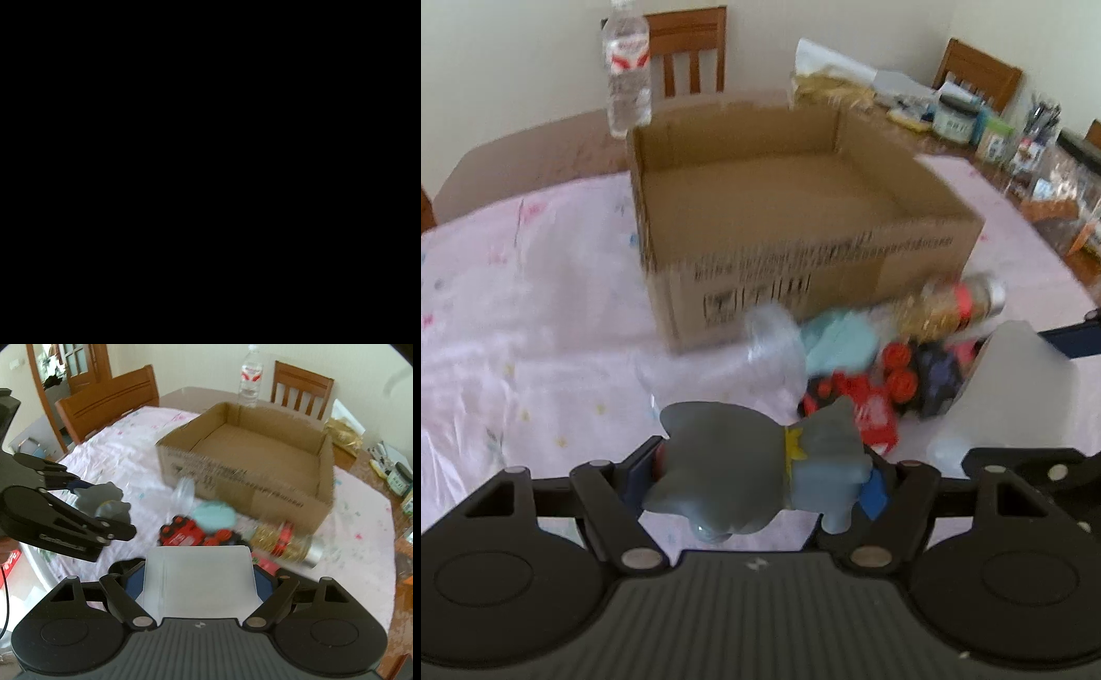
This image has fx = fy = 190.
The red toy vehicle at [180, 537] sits 0.22 metres from the camera.
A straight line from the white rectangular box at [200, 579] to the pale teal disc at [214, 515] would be 0.13 metres long.
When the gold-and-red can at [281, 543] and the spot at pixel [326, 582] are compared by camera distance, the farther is the gold-and-red can at [281, 543].
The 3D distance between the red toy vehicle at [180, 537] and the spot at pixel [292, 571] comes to 0.14 metres.
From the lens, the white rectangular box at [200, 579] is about 0.12 metres away.
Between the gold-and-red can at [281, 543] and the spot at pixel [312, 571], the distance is 0.07 metres.
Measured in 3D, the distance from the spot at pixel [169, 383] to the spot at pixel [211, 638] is 1.77 metres.
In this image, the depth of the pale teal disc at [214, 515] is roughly 0.25 metres.
